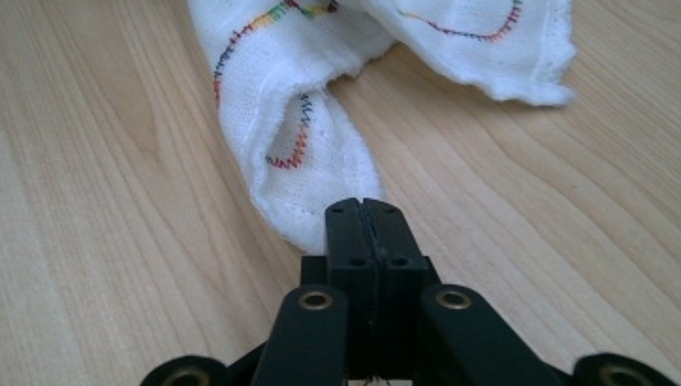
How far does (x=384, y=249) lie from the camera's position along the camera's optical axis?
80mm

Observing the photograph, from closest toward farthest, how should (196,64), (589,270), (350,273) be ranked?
(350,273)
(589,270)
(196,64)

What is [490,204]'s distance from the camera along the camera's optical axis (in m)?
0.138

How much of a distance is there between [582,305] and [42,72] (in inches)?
7.75

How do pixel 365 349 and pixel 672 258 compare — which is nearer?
pixel 365 349

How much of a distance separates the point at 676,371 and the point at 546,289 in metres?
0.040

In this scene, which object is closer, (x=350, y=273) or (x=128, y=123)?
(x=350, y=273)

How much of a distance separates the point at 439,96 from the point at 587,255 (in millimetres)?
75

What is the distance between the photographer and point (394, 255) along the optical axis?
0.078 metres

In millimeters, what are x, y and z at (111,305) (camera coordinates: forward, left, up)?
(108, 62, -31)

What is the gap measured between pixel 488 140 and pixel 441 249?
1.93 inches

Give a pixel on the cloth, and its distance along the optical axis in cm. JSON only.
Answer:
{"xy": [305, 138], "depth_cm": 11.3}

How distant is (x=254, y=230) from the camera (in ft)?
0.403

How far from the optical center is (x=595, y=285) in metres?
0.128

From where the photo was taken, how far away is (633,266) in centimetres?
13.3

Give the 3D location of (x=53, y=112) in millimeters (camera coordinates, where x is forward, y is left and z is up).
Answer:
(136, 98, 28)

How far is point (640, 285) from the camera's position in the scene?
13.0 cm

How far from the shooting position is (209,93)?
147 mm
